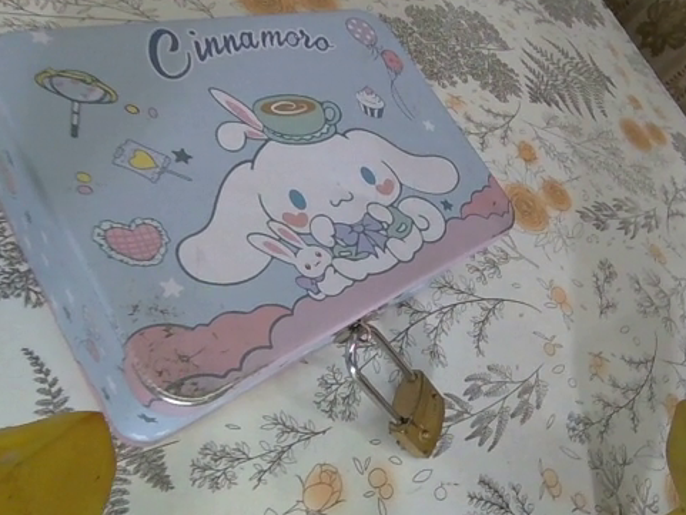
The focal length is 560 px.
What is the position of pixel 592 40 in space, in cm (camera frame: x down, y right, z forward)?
(-23.1, 26.6, 56.5)

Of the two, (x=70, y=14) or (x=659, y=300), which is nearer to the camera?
(x=70, y=14)

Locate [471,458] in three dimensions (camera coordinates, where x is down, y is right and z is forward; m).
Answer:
(0.096, 0.061, 0.266)

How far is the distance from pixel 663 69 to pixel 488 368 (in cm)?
55.9

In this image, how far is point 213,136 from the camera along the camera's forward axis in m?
0.190

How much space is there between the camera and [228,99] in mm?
200

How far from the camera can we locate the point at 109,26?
0.189m

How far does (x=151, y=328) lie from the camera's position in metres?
0.152

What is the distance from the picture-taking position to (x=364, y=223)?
0.204 meters

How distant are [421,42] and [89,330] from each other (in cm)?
33.0

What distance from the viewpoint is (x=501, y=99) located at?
0.427 meters

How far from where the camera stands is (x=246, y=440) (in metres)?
0.224

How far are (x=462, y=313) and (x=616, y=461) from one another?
12.2 cm

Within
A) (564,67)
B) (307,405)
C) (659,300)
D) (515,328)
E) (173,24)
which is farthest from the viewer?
(564,67)

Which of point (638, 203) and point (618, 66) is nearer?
point (638, 203)

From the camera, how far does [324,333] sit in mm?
175

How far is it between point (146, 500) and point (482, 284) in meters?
0.205

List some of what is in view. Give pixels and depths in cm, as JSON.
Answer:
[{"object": "pastel tin box", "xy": [201, 216], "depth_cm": 17.4}, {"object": "padlock", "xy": [414, 410], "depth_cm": 23.8}]
